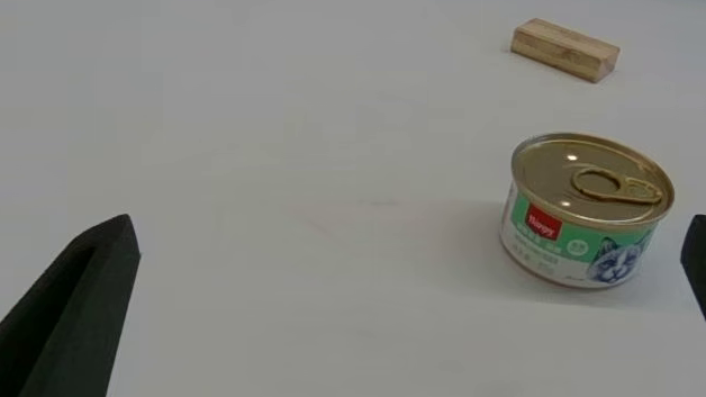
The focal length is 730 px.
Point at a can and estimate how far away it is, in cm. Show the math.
Pixel: (586, 209)
Edges: (506, 198), (659, 224)
Span in the image = √((659 − 506)² + (224 − 198)²) = 155 px
Actual span ≈ 6.2 cm
Depth = focal length × actual span / span in the image = 730 × 6.2 / 155 = 29.2 cm
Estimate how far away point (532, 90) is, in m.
0.456
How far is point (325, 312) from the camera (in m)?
0.283
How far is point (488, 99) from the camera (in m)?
0.440
